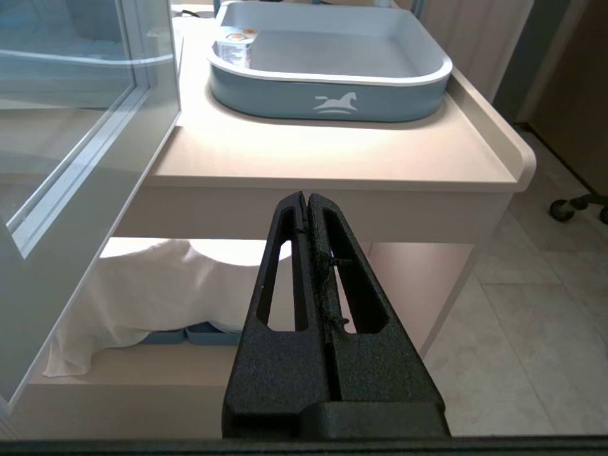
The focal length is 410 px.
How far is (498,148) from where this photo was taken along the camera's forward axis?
0.493 metres

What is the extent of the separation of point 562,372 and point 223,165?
54.38 inches

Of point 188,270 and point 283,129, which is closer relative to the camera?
point 283,129

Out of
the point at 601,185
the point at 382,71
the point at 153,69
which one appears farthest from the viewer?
the point at 601,185

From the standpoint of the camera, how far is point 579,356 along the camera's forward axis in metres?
1.400

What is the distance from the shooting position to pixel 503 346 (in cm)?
138.2

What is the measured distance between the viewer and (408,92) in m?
0.525

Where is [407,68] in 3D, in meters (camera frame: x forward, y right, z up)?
(0.682, 0.167, 0.260)

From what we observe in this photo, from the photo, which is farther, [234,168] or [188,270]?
[188,270]

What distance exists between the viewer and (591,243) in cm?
176.2

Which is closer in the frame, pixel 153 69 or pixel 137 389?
pixel 153 69

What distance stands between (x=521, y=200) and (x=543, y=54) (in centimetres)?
86.5

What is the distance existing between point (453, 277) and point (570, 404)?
100.9 cm

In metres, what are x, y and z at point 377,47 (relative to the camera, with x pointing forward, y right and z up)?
(0.754, 0.131, 0.327)

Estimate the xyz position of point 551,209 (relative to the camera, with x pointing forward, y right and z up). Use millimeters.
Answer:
(1865, 1075, 81)

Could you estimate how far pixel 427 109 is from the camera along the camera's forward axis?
556 mm

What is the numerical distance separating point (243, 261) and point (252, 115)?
0.799 feet

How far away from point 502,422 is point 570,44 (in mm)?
1886

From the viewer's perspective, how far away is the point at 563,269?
1.645 m

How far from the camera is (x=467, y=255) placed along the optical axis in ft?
1.850

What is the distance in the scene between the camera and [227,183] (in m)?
0.434

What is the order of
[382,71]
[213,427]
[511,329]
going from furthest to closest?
[511,329], [213,427], [382,71]

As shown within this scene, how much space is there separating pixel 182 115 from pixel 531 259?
156.7cm
